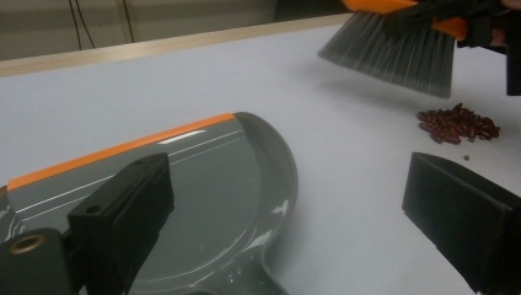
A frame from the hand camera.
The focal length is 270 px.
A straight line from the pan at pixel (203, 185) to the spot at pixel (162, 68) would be 20 centimetres long.
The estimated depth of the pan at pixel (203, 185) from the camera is 20 centimetres.
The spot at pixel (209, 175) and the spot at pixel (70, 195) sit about 9 centimetres from each other.
